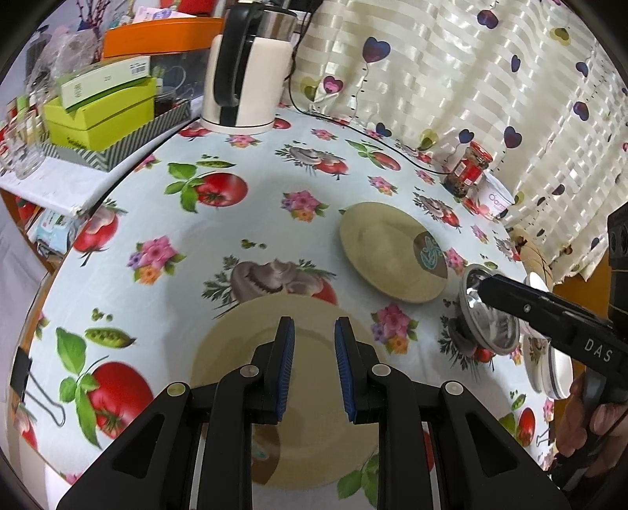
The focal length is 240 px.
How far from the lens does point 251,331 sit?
170 millimetres

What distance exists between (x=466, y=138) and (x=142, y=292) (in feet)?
2.273

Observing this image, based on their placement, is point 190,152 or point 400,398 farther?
point 190,152

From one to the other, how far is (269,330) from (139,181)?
0.253 metres

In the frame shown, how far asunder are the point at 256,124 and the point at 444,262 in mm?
365

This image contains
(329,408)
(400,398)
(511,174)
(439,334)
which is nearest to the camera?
(400,398)

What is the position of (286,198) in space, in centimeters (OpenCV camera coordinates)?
(-3.2, -8.1, 29.0)

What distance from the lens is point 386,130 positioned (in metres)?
0.530

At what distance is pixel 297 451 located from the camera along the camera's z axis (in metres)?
0.134

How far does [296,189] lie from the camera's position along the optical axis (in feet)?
1.002

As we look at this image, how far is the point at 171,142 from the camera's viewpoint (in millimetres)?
299

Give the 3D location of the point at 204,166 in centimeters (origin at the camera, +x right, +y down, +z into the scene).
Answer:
(-14.6, -13.2, 28.6)

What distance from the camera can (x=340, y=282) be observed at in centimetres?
24.1

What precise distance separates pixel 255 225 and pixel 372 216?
14.7cm

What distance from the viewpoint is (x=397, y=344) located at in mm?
217

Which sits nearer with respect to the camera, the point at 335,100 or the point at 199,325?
the point at 199,325

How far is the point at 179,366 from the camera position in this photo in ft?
0.501

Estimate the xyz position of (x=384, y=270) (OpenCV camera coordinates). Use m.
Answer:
(0.080, 0.007, 0.259)

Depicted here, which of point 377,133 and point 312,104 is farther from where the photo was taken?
point 377,133

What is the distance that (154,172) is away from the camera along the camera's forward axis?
0.838ft

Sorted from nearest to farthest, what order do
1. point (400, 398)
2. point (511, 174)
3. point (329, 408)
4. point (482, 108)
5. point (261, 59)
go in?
point (400, 398) < point (329, 408) < point (261, 59) < point (482, 108) < point (511, 174)

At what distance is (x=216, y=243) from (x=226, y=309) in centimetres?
7.1

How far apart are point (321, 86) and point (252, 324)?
56.9 cm
